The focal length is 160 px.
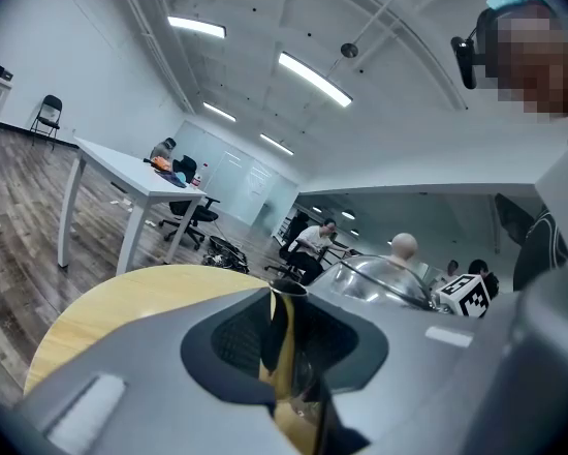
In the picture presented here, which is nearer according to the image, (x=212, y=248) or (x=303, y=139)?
(x=212, y=248)

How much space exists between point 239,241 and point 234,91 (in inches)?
178.65

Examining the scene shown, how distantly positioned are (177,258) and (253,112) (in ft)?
17.83

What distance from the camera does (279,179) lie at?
565.8 centimetres

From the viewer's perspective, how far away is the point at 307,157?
223.59 inches

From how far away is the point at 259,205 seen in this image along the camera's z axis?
564.8 cm

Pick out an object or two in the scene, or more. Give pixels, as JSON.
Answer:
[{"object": "spout", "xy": [288, 290]}]

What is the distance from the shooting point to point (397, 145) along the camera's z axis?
224.3 cm

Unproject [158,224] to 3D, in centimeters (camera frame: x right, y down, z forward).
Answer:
(-173.1, -0.9, 181.6)

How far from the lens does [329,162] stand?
181.12 inches

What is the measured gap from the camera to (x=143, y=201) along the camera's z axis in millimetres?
504

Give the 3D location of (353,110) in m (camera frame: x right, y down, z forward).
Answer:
(1.432, -2.373, 2.509)

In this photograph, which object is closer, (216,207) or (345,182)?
(345,182)

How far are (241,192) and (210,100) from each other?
137.31 inches

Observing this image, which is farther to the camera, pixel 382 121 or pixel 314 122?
pixel 314 122

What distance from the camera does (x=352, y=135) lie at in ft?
10.76

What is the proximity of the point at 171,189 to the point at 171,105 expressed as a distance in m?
5.09

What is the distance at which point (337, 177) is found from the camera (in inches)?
153.55
